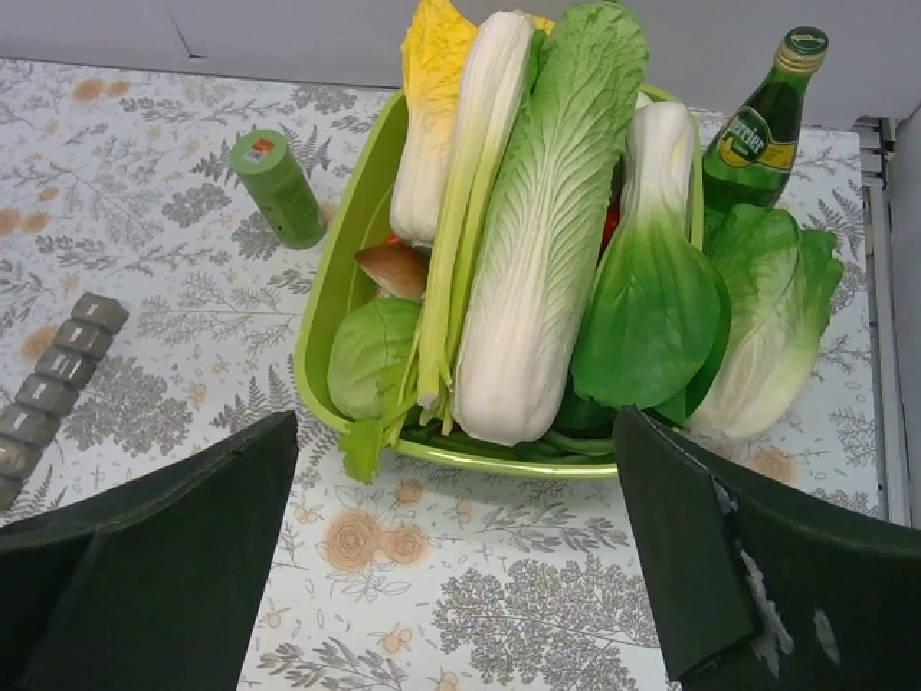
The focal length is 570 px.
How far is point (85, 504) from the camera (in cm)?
8.7
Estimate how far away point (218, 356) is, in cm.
50.9
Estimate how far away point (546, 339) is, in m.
0.340
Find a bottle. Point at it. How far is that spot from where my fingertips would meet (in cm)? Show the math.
Where the fingertips would meet: at (455, 424), depth ≈ 14.9 cm
Bottle: at (750, 159), depth ≈ 40.1 cm
Ahead = object depth − fingertip depth = 40.1 − 14.9 = 25.2 cm
Right of the fingertips ≈ 20.9 cm
Down from the fingertips ≈ -15.7 cm
Straight-line distance = √(ahead² + right² + down²) = √(25.2² + 20.9² + (-15.7)²) = 36.3 cm
